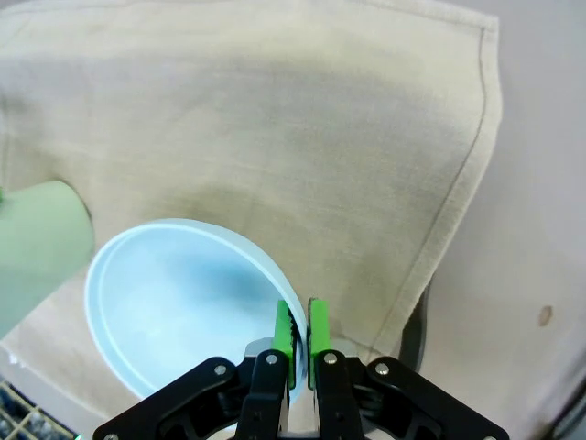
Operator: how about the bowl seen at (173,307), is it farther than 40 cm from the camera
True or false?
Robot: false
Operator: how about the surface at (280,288), is it farther than 20 cm from the camera
True or false?
Robot: false
Operator: how about the mat seen at (275,137), is it farther than 30 cm from the camera
True or false?
Robot: false
Operator: how about the surface at (221,195), is it farther than 10 cm from the camera
True or false?
Robot: true
Operator: how about the surface at (530,192), is it farther than 6 cm from the camera
True or false?
Robot: true
Operator: how about the surface at (557,313), is it farther than 28 cm from the camera
True or false?
Robot: false
Operator: 30 cm — is the surface at (190,104) closer than that to the camera? True or false?
Robot: true
Operator: Quick one: depth of the surface at (123,422)? I need it in centimetres. Number only.
Robot: 7.3
